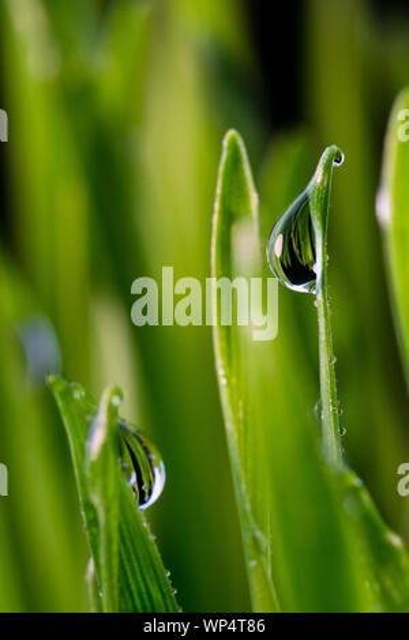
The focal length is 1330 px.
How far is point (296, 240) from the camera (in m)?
0.06
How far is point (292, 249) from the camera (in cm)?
6.0
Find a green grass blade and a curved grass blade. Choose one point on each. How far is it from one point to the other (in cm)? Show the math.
Green grass blade: pixel (107, 518), depth ≈ 5.4 cm
Curved grass blade: pixel (232, 364), depth ≈ 5.6 cm
Difference in the image plane ≈ 0.8 cm
Depth difference = 5.6 - 5.4 = 0.2 cm
Straight-line distance = √(difference in the image plane² + depth difference²) = √(0.8² + 0.2²) = 0.8 cm
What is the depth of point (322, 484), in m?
0.05
